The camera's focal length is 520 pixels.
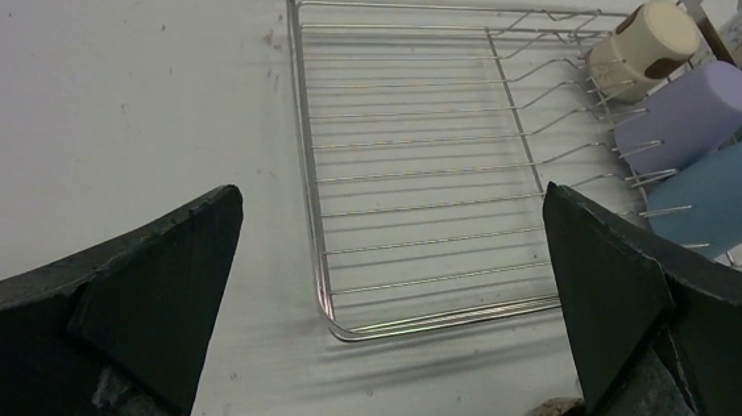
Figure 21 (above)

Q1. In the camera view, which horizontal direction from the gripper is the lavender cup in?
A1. right

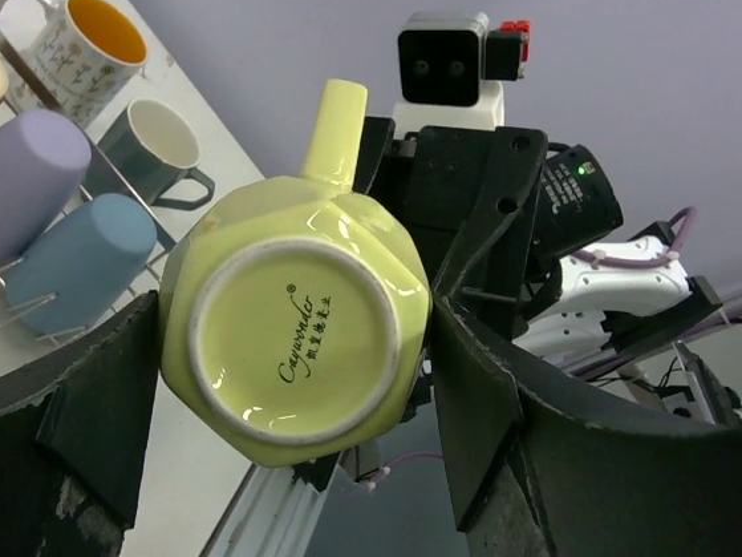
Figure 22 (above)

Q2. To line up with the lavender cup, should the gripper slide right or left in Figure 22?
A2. left

